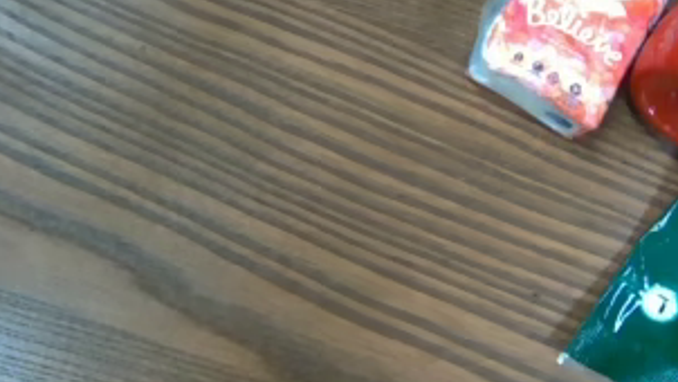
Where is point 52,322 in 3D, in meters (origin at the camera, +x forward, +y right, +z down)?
(0.292, -0.115, 0.053)

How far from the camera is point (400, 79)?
0.30 meters

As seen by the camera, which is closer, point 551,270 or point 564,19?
point 564,19

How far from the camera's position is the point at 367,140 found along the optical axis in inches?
11.90

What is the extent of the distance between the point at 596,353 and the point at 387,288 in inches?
3.55

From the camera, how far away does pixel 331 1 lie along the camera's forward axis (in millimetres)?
301

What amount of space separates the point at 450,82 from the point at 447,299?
0.298 ft

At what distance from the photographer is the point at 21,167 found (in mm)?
290

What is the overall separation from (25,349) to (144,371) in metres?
0.05

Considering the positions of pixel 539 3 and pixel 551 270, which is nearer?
pixel 539 3

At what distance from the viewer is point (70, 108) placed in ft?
0.96

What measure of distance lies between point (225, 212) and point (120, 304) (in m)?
0.06

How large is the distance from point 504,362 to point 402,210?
0.08m

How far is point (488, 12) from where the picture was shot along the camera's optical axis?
1.010ft

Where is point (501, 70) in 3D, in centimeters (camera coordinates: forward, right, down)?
(27.7, 6.2, -4.6)

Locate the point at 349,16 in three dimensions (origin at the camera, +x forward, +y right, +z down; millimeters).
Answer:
(301, 4, -72)

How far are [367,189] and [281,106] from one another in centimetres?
4.9

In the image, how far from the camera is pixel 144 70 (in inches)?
11.58

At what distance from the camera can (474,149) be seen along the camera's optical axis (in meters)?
0.31

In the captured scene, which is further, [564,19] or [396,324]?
[396,324]

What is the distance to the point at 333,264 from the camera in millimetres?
301
